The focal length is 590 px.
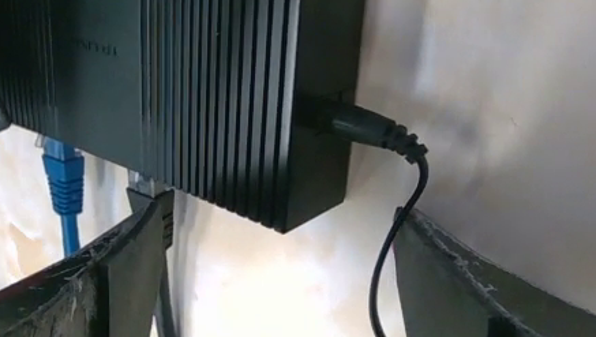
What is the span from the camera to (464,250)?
0.375 ft

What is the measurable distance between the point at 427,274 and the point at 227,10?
0.072 m

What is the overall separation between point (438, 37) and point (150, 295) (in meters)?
0.088

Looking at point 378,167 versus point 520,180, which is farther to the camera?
point 378,167

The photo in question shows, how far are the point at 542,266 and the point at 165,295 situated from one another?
0.442ft

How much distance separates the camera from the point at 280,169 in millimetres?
136

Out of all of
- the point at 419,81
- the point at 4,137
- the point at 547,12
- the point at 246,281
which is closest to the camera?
the point at 547,12

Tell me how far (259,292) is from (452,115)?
0.088 meters

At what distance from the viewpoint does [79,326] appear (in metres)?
0.090

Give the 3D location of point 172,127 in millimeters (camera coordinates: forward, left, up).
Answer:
(152, 32, 11)

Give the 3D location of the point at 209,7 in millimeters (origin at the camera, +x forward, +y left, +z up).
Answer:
(135, 21, 37)

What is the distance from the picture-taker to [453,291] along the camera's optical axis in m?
0.099

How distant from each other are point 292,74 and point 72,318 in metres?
0.066

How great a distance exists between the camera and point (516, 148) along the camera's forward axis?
13.0cm

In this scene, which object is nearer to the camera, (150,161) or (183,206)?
(150,161)

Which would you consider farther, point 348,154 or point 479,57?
point 348,154

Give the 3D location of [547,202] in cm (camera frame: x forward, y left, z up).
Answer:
(12.9, -5.4, -0.7)

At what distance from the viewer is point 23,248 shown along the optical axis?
0.274 metres

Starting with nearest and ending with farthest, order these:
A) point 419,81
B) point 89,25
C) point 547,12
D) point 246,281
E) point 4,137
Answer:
point 547,12 < point 419,81 < point 89,25 < point 246,281 < point 4,137

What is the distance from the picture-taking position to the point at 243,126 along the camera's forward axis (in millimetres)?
139

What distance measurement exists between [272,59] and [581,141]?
6.7 centimetres

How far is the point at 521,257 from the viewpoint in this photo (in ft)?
0.447

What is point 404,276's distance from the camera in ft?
0.458
